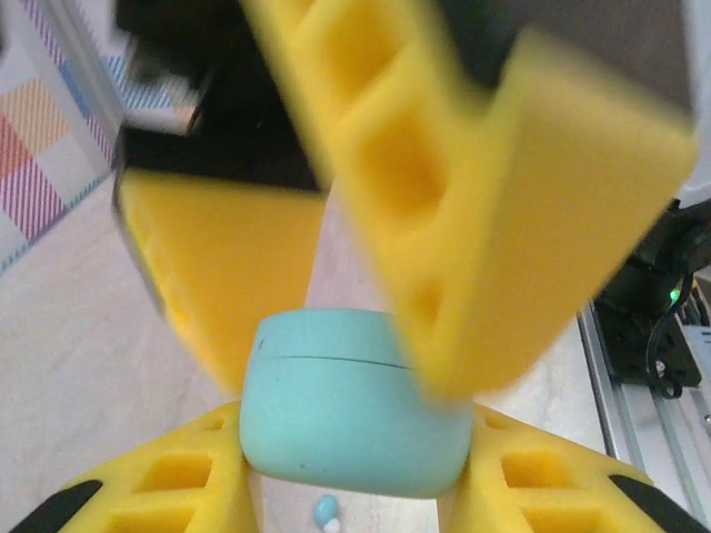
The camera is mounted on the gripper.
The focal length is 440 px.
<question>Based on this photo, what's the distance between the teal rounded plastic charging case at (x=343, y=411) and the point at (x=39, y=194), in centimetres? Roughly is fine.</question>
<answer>78 centimetres</answer>
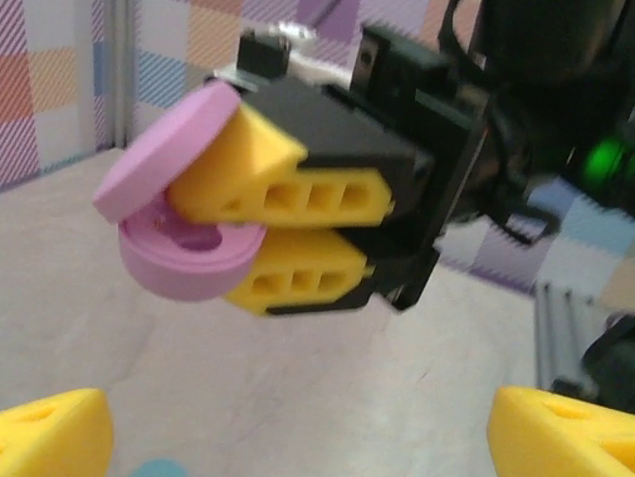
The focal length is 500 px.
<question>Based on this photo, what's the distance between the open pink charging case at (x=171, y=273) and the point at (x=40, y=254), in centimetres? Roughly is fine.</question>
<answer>51 centimetres</answer>
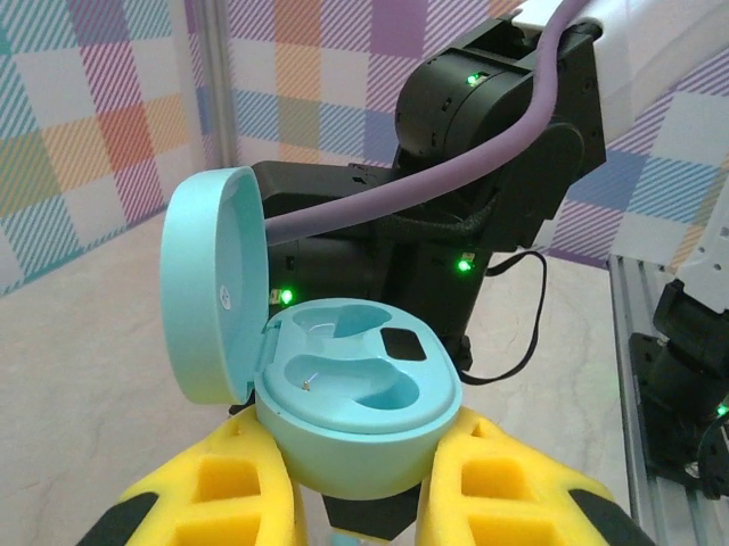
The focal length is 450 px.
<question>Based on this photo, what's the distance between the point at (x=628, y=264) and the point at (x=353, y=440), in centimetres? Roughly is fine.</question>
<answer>76 centimetres</answer>
